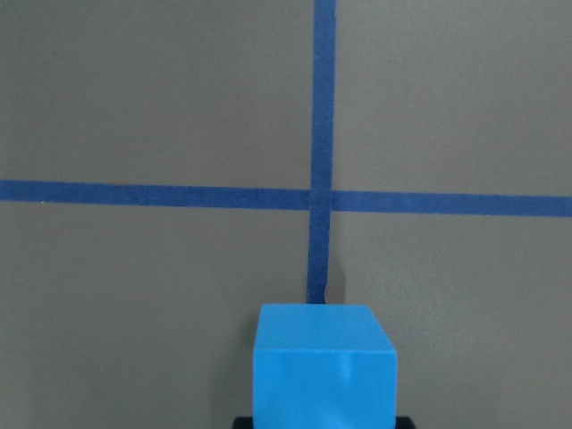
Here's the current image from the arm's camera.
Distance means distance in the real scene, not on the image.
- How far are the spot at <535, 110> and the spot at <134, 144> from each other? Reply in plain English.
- Looks like 187 millimeters.
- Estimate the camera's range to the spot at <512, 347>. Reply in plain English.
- That's 209 millimeters.
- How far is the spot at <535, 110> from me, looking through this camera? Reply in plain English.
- I'd estimate 191 millimeters.
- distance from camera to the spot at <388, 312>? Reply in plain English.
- Depth: 205 millimeters.
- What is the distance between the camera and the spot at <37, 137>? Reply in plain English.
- It's roughly 190 millimeters from the lens.
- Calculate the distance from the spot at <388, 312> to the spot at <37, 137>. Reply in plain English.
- It comes to 187 millimeters.
